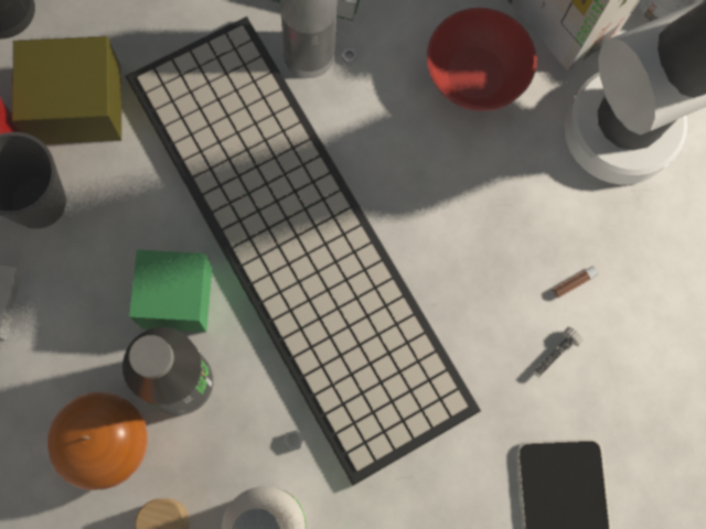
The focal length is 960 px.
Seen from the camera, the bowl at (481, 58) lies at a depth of 93.1 cm.
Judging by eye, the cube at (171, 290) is 81.0 cm from the camera.
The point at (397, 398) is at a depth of 84.0 cm.
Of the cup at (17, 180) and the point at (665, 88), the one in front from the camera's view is the point at (665, 88).
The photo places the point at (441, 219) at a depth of 89.5 cm.
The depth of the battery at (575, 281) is 87.5 cm.
